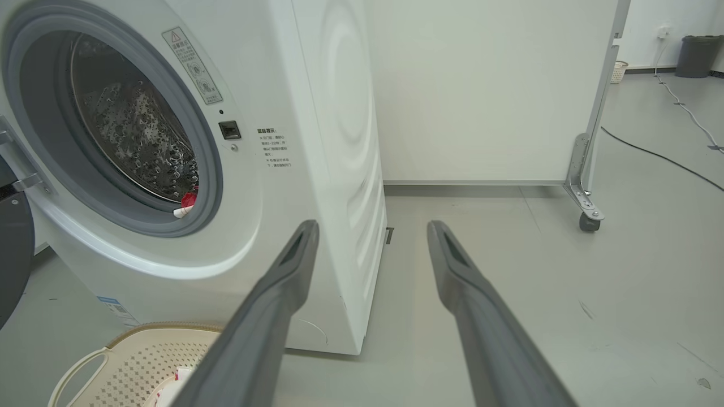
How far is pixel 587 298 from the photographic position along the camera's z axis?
58.3 centimetres

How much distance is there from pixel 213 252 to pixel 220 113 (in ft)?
0.766

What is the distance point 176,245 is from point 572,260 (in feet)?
2.848

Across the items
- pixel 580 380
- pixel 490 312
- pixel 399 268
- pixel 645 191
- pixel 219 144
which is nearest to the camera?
pixel 490 312

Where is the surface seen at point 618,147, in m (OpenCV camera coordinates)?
(1.131, -0.341, 1.163)

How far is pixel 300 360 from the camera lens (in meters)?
0.573

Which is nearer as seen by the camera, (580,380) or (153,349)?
(580,380)

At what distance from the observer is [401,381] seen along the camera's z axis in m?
0.508

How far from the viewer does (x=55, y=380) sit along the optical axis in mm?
582

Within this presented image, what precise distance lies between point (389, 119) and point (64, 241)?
828mm

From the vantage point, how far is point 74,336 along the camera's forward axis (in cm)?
68.3

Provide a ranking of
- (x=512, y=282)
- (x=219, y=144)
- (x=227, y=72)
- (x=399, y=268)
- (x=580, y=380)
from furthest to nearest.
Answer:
1. (x=399, y=268)
2. (x=512, y=282)
3. (x=580, y=380)
4. (x=219, y=144)
5. (x=227, y=72)

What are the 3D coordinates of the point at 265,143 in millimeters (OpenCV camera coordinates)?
(-102, -89, 302)

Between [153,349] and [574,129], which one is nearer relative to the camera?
[153,349]

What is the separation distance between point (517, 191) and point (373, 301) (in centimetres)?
67.9

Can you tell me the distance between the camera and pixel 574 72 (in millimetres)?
693

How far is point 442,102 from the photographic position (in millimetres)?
810

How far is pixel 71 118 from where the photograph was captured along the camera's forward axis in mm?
426

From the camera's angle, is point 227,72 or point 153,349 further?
point 153,349

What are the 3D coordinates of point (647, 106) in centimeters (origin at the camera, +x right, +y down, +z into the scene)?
(189.2, -78.2, 171.2)

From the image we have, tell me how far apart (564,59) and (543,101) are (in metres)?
0.106

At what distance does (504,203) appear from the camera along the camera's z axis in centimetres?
93.0

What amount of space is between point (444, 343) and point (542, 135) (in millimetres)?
666
